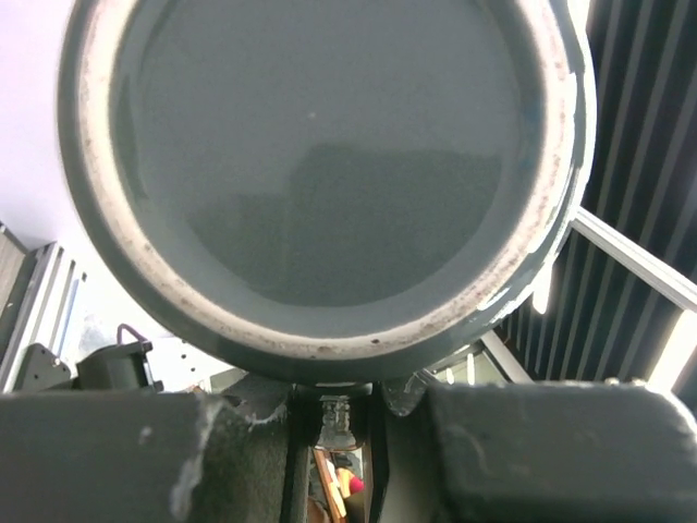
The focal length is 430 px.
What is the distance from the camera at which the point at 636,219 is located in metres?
2.206

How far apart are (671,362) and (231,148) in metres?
2.918

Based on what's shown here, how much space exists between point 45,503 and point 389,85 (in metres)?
0.065

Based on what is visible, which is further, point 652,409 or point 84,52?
point 84,52

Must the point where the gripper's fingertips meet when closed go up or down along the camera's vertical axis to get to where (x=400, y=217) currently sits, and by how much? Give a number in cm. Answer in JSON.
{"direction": "up", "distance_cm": 2.6}

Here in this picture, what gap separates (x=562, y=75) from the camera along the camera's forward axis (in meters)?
0.066

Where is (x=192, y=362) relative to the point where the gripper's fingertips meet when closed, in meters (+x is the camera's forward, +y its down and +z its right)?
(0.345, 0.096, -0.179)

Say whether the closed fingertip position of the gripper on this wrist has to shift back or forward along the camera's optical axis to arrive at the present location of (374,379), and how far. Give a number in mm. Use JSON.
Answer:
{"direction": "back", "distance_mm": 77}

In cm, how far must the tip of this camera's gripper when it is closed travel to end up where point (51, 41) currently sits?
60.5

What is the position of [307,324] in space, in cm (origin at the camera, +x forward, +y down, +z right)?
(7.0, 1.0, -0.7)

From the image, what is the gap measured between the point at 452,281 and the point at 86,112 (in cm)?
6.3

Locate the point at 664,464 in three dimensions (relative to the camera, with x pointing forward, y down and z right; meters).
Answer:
(0.031, 0.015, 0.023)

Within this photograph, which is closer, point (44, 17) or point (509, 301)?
point (509, 301)

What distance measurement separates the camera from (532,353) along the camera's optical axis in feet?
11.599

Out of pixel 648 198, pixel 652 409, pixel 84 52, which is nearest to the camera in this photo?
pixel 652 409

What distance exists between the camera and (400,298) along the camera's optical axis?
0.070 m

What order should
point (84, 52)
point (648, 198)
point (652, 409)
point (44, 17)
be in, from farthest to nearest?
point (648, 198) → point (44, 17) → point (84, 52) → point (652, 409)

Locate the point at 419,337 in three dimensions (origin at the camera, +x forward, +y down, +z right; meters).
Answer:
(0.068, 0.012, 0.011)

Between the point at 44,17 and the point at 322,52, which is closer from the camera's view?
the point at 322,52

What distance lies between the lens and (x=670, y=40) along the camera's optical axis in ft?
5.667

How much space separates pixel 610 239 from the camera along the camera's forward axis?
771mm

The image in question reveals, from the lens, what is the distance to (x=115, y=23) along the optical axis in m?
0.065

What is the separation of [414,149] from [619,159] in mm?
2552

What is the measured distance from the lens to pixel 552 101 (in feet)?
0.218

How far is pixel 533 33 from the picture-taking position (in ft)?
0.213

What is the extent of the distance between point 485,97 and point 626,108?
8.014 feet

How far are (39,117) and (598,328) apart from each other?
3062 mm
